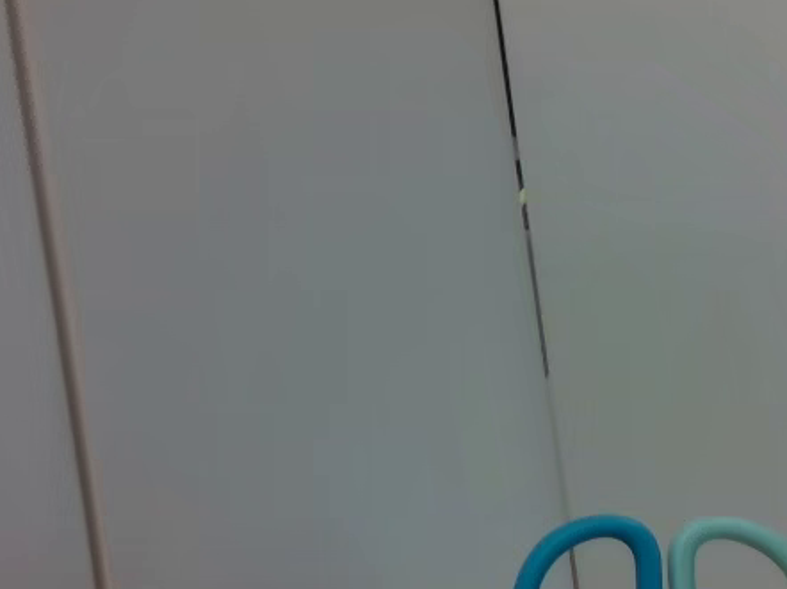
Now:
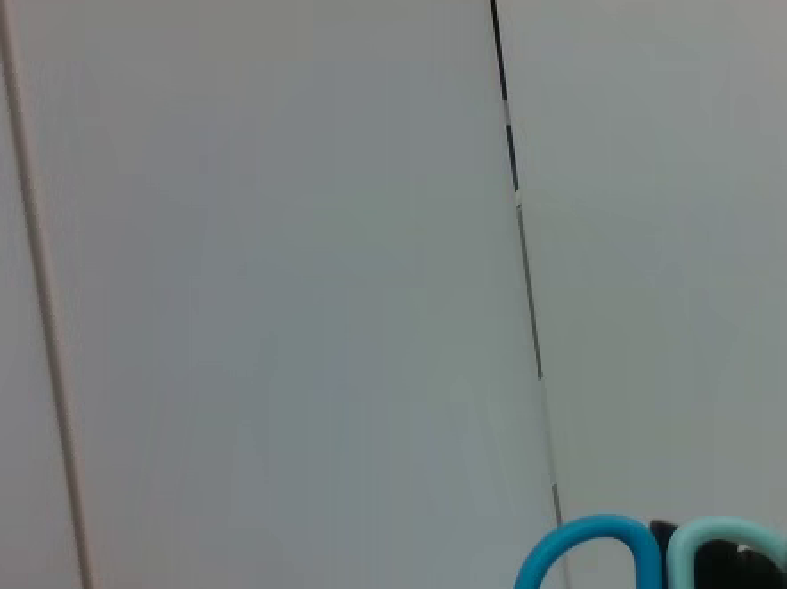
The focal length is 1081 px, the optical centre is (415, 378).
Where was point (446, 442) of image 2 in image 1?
[455, 451]
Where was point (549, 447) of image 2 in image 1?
[553, 453]
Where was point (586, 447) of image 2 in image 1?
[592, 453]
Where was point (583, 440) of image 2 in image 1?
[588, 446]
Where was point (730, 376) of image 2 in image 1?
[741, 380]
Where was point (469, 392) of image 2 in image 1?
[476, 399]
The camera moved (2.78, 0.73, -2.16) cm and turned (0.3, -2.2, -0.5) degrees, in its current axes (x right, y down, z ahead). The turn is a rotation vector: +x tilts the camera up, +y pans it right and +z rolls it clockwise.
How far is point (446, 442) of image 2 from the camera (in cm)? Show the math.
Same point in image 1: (455, 451)
Lens distortion: small
With the camera's turn undone = (455, 451) rotated by (-0.3, 2.2, 0.5) degrees = (496, 457)
Disparity in x = 496 − 446 = 50 px
Pixels from centre = 496 − 415 = 81 px
Depth = (focal length × move right − pixels from centre × move ahead) ÷ disparity = (1081 × 2.78 − 81 × (-2.16)) ÷ 50 = (3005.18 − (-174.96)) ÷ 50 = 3180.14 ÷ 50 = 63.6 cm
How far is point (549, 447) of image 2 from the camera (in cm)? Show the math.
Same point in image 1: (553, 453)
Lens distortion: small
With the camera's turn undone = (553, 453) rotated by (-0.3, 2.2, 0.5) degrees = (595, 461)
Disparity in x = 595 − 549 = 46 px
Pixels from centre = 595 − 415 = 180 px
Depth = (focal length × move right − pixels from centre × move ahead) ÷ disparity = (1081 × 2.78 − 180 × (-2.16)) ÷ 46 = (3005.18 − (-388.8)) ÷ 46 = 3393.98 ÷ 46 = 73.8 cm
